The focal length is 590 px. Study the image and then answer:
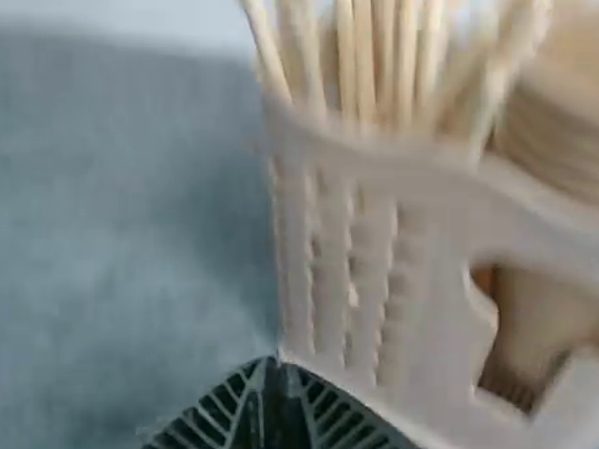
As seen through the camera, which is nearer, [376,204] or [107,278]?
[376,204]

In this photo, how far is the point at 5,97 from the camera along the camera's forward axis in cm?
45.8

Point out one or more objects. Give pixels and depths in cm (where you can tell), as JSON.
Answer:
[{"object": "basket", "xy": [407, 286], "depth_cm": 19.4}, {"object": "chopsticks", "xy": [368, 25]}]

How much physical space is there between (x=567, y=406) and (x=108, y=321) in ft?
0.710

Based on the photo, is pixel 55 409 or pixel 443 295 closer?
pixel 443 295

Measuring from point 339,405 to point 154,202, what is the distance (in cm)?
28.2

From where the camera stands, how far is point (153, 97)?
18.11 inches

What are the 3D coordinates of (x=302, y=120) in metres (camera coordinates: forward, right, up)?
(0.174, 0.001, 0.030)

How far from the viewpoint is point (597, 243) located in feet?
0.465

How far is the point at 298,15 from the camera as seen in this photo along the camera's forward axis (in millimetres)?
177

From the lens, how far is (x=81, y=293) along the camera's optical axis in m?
0.313

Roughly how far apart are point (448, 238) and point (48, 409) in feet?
0.649

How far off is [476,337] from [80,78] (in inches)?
15.80

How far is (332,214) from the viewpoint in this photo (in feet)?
0.636

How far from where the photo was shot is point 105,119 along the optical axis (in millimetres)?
437

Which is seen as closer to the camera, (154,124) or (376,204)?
(376,204)

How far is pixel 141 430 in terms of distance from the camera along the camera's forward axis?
25.6 cm

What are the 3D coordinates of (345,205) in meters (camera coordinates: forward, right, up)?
(0.187, 0.015, 0.006)
